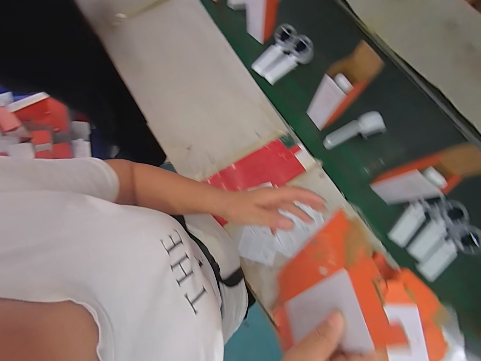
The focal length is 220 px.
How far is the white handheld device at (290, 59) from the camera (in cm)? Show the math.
Edges: (310, 39), (271, 85)
Real span ≈ 18.7 cm
Span in the image = √((310 - 271)² + (85 - 39)²) = 60 px
Depth = focal length · real span / span in the image = 220 · 18.7 / 60 = 68.6 cm
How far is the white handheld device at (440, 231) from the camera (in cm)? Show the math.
Edges: (407, 251), (463, 204)
Real span ≈ 18.6 cm
Span in the image = √((463 - 407)² + (251 - 204)²) = 73 px
Depth = focal length · real span / span in the image = 220 · 18.6 / 73 = 56.1 cm
